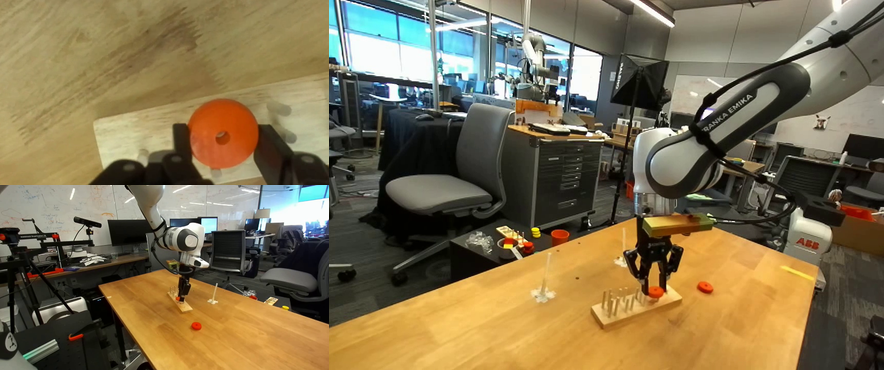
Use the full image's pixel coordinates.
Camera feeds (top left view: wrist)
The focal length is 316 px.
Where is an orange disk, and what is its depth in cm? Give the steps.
Location: (223, 117)
Opposite edges: (218, 99), (229, 167)
Size in the image = √((229 − 218)² + (167 − 99)²) = 69 px
Physical size ≈ 3.6 cm
Distance from the camera = focal length × physical size ÷ size in the image = 316 × 3.6 ÷ 69 = 16.5 cm
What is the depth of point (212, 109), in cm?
15.8
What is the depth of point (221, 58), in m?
0.20
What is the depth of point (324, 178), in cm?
11.3
